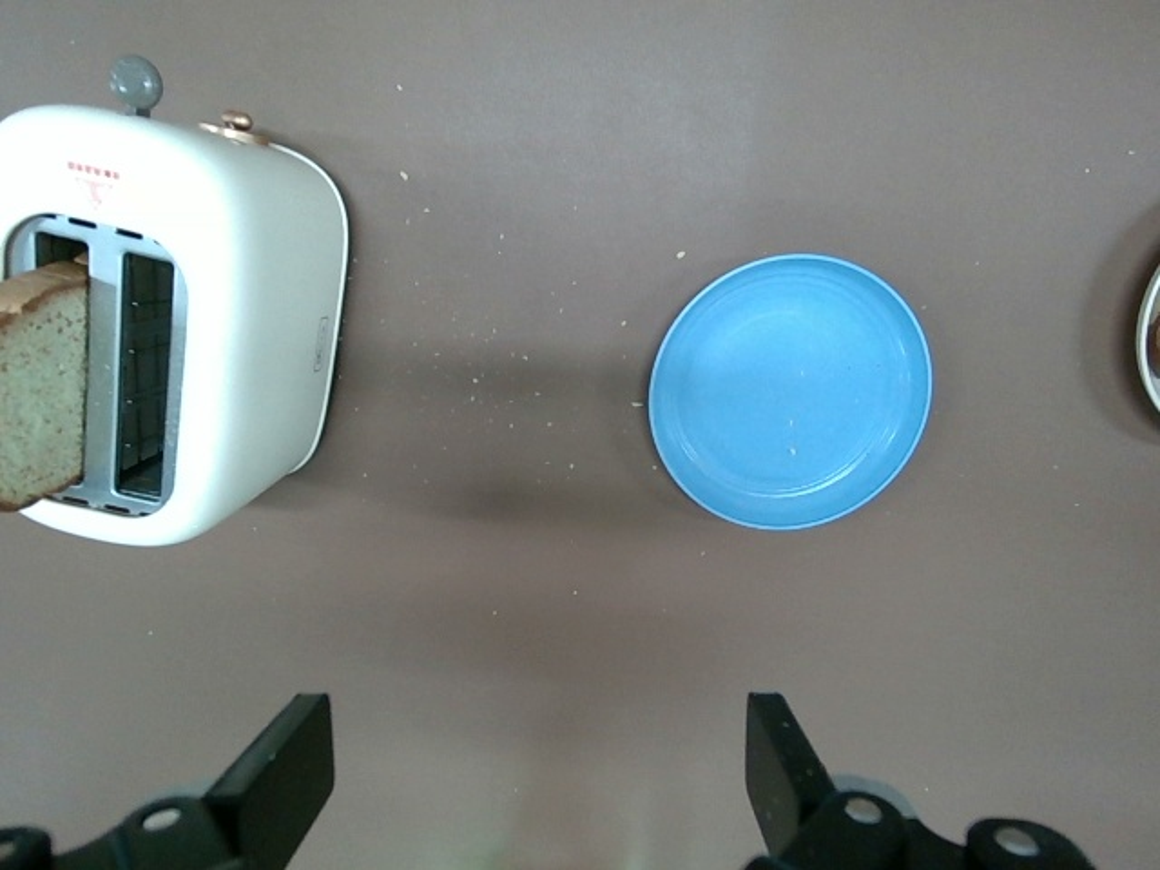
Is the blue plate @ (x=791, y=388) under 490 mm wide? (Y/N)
Y
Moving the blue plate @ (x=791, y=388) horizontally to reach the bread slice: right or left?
left
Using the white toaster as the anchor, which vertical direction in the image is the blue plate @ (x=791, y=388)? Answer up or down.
down
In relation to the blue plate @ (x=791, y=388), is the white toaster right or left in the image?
left
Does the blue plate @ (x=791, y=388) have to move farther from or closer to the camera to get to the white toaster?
closer
